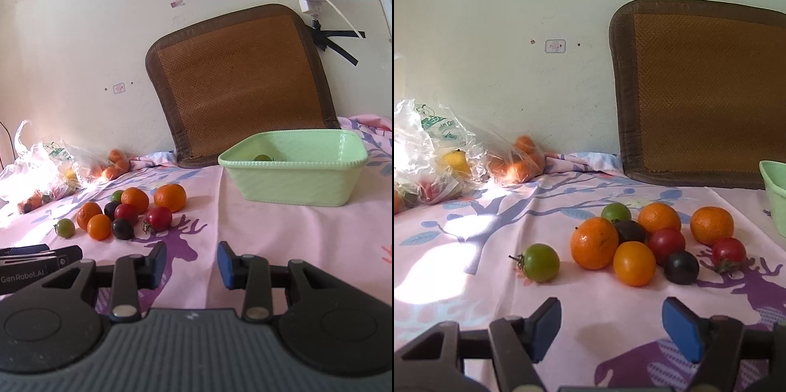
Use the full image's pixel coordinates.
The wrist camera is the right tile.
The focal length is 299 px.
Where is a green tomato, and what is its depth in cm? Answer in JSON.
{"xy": [540, 261], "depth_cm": 20.0}
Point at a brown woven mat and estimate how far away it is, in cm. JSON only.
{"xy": [712, 94], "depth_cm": 44.8}
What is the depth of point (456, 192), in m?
0.351
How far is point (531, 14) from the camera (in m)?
0.377
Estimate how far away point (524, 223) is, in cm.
28.0
